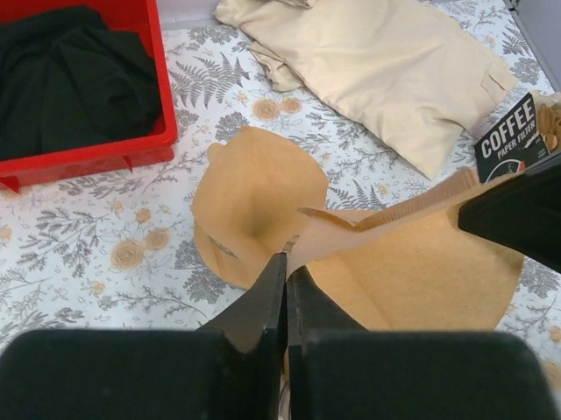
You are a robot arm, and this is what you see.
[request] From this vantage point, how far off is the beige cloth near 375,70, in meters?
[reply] 0.581 m.
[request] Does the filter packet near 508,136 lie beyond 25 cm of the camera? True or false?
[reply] True
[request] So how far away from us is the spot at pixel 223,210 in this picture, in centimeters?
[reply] Somewhere near 30.9 cm.
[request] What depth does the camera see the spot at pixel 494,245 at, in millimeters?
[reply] 170 mm.
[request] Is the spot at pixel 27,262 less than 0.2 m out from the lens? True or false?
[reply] False
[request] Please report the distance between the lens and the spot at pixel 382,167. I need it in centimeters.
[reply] Approximately 55.5 cm.
